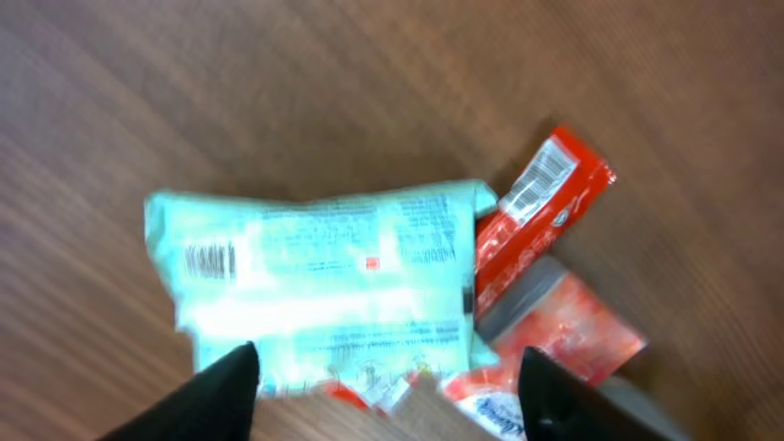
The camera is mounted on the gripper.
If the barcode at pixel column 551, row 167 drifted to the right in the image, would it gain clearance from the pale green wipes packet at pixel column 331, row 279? yes
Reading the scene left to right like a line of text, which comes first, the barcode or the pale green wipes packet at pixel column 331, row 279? the pale green wipes packet
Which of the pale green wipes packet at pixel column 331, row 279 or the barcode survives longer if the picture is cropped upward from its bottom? the barcode
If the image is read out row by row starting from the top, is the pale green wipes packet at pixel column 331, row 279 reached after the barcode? yes
